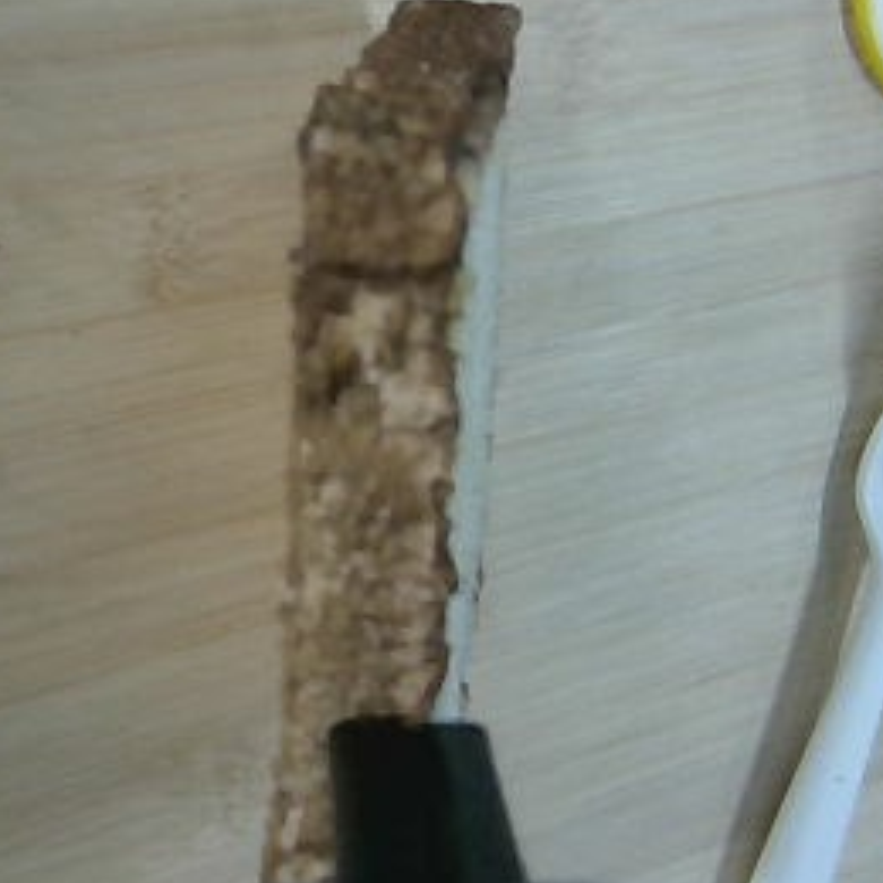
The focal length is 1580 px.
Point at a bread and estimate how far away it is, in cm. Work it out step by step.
Position in the image: (399, 164)
Edge pixels: (292, 437), (482, 451)
Span in pixels = √((482 − 292)² + (451 − 437)²) = 191 px
Physical span ≈ 2.0 cm
Depth = focal length × physical span ÷ span in pixels = 1580 × 2.0 ÷ 191 = 16.5 cm
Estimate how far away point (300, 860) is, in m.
0.16
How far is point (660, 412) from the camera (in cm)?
28.5
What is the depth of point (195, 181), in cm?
23.7
